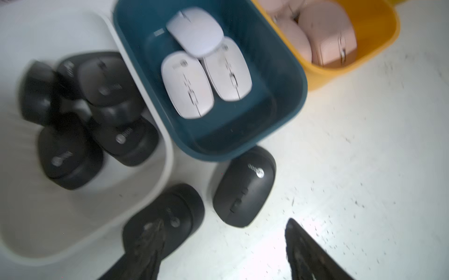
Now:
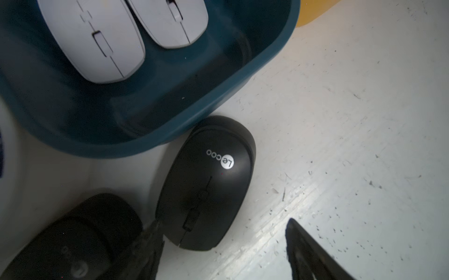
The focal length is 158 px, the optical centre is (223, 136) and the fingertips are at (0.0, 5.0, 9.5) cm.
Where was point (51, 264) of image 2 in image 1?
[160, 217]
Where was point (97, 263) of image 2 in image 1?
[184, 220]
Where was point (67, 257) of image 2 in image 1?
[169, 214]
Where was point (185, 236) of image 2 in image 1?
[230, 215]
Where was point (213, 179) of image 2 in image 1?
[251, 182]
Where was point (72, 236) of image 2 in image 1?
[173, 203]
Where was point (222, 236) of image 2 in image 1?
[251, 221]
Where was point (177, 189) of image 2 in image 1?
[229, 186]
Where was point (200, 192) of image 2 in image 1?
[243, 189]
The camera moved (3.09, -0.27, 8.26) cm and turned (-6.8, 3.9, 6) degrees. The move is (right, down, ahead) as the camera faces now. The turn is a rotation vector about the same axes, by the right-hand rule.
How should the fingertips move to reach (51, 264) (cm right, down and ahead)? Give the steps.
Match in image 1: (160, 217)
Lens distortion: small
Without the rotation = (160, 217) rotated by (6.8, -3.9, -6) degrees = (159, 203)
Parallax in x = 159 − 51 = 108 px
Pixels from centre = 159 − 223 = -64 px
Depth = (focal length × move right − pixels from centre × move ahead) ÷ parallax = (158 × 3.09 − (-64) × 8.26) ÷ 108 = (488.22 − (-528.64)) ÷ 108 = 1016.86 ÷ 108 = 9.4 cm
Right of the camera ≈ -10.3 cm
Down from the camera ≈ 7.2 cm
Offset = (right, down, depth) − fingertips = (-10.3, 7.2, 9.4) − (0.0, 5.0, 9.5) = (-10.3, 2.2, -0.1) cm
Between the fingers? no
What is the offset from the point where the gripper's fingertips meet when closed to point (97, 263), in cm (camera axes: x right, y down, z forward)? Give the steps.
Match in image 1: (184, 220)
Lens distortion: small
Without the rotation = (184, 220) rotated by (6.8, -3.9, -6) degrees = (183, 202)
Parallax in x = 183 − 97 = 86 px
Pixels from centre = 183 − 223 = -40 px
Depth = (focal length × move right − pixels from centre × move ahead) ÷ parallax = (158 × 3.09 − (-40) × 8.26) ÷ 86 = (488.22 − (-330.4)) ÷ 86 = 818.62 ÷ 86 = 9.5 cm
Right of the camera ≈ -7.6 cm
Down from the camera ≈ 7.2 cm
Offset = (right, down, depth) − fingertips = (-7.6, 7.2, 9.5) − (0.0, 5.0, 9.5) = (-7.6, 2.2, 0.0) cm
Between the fingers? no
